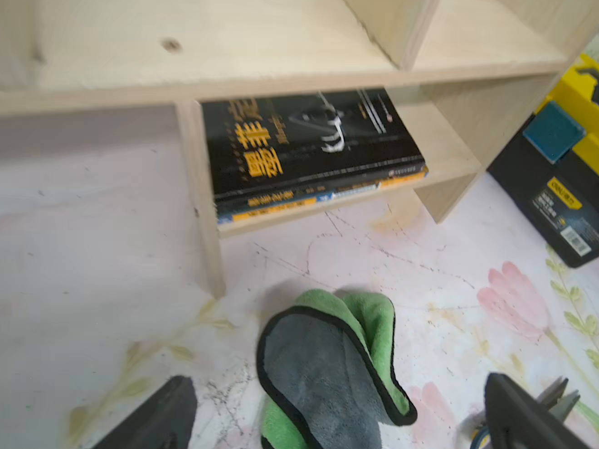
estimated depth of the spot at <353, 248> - 40 centimetres
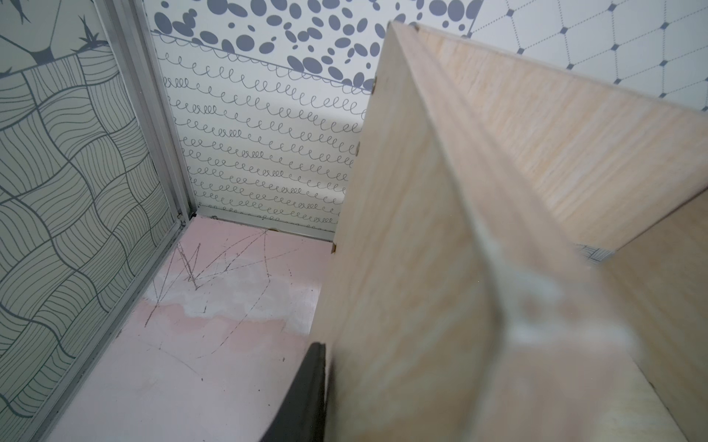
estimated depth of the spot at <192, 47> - 32 centimetres
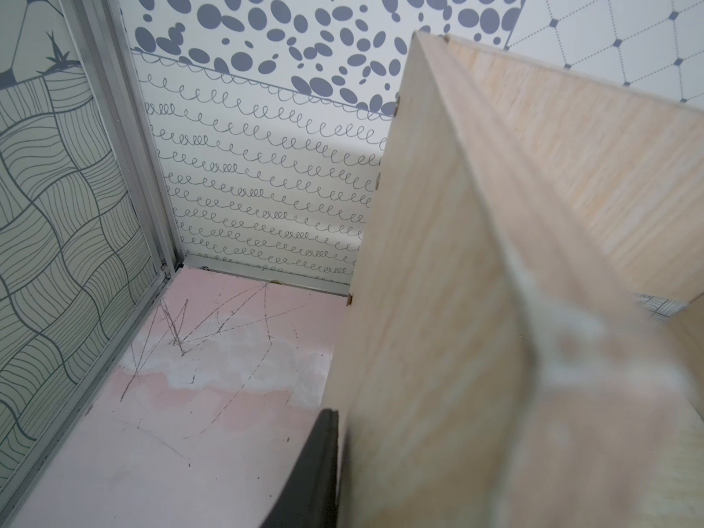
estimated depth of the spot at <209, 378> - 37 centimetres
